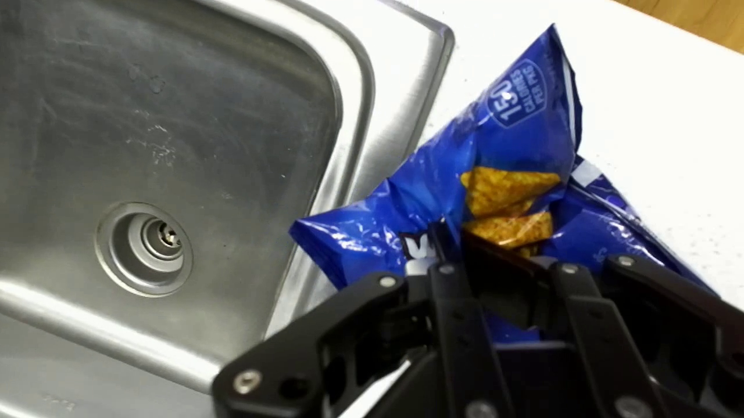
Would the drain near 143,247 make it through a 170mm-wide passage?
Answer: yes
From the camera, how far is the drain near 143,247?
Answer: approx. 509mm
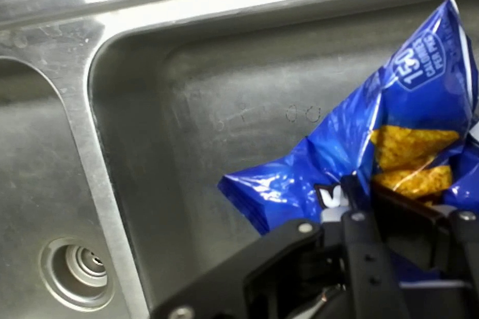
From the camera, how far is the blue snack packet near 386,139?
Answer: approx. 151mm
